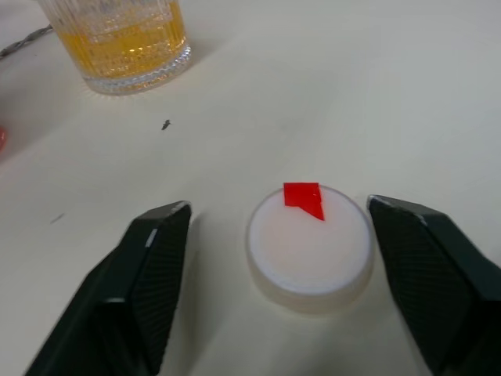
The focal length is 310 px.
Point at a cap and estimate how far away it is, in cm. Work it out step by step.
Pixel: (309, 244)
Endpoints: (310, 182), (310, 313)
Apparent size = 313 − 182 = 131 px
Real size ≈ 3.9 cm
Depth = focal length × real size ÷ apparent size = 310 × 3.9 ÷ 131 = 9.2 cm
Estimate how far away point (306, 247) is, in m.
0.090
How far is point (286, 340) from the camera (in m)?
0.081
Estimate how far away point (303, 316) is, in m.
0.084
